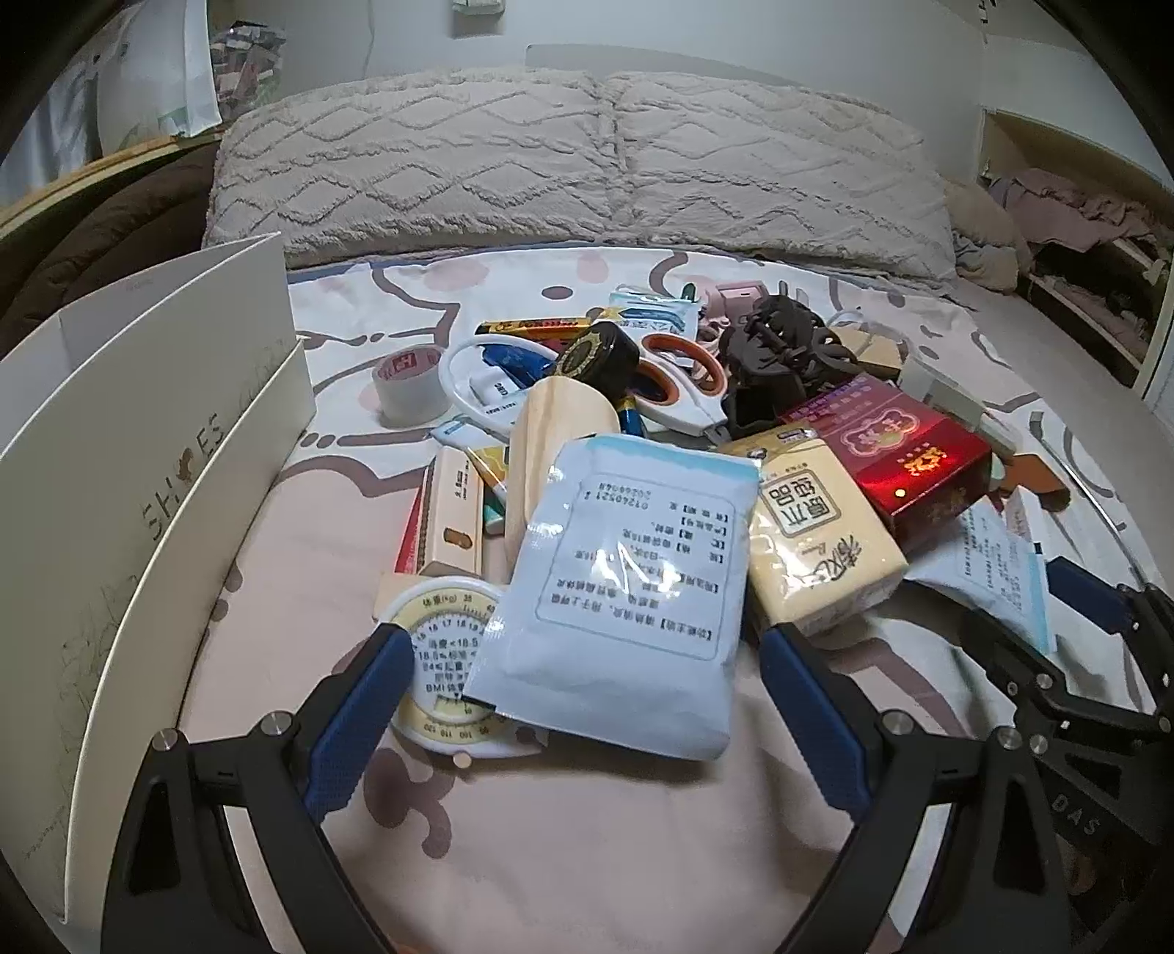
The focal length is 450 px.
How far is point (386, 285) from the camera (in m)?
0.348
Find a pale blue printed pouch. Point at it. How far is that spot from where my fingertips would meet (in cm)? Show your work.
Where the fingertips would meet: pixel (581, 622), depth ≈ 13.1 cm
Pale blue printed pouch: pixel (624, 587), depth ≈ 11.5 cm
Forward = object depth − fingertip depth = 11.5 − 13.1 = -1.6 cm
Right of the fingertips ≈ 1.1 cm
Down from the fingertips ≈ -1.3 cm
Straight-line distance = √(forward² + right² + down²) = √((-1.6)² + 1.1² + (-1.3)²) = 2.3 cm
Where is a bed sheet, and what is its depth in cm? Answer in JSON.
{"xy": [587, 843], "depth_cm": 9.8}
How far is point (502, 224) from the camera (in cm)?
49.0
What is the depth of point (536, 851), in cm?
9.6
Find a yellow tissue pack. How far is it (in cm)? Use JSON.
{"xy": [815, 535], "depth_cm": 12.8}
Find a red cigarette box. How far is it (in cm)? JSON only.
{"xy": [916, 456], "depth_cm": 13.2}
